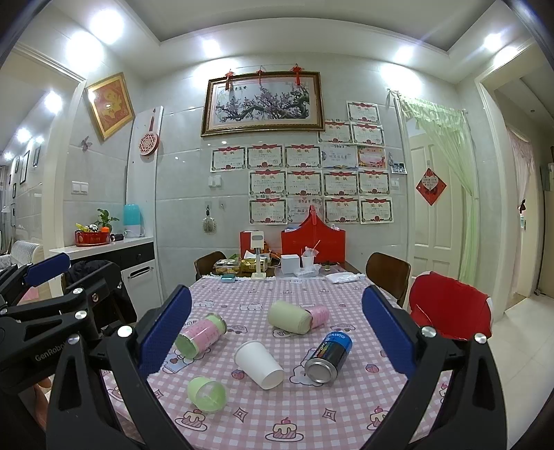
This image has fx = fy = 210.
Operator: How distant is the surface at (348,249) from the surface at (420,150)?
A: 2.78m
B: 4.67m
C: 1.65m
D: 7.84m
Robot: C
Operator: Along the viewing direction, how far away is the surface at (420,150)?
A: 1.28m
B: 4.76m
C: 3.08m
D: 1.99m
Robot: D
Operator: For the log: distance between the surface at (207,136) and the surface at (382,140)?
A: 0.85m
B: 0.51m
C: 1.40m
D: 0.31m
Robot: C
Operator: Distance, the surface at (239,193) to the surface at (438,275)?
A: 1.36m
B: 0.48m
C: 0.29m
D: 0.81m
Robot: A
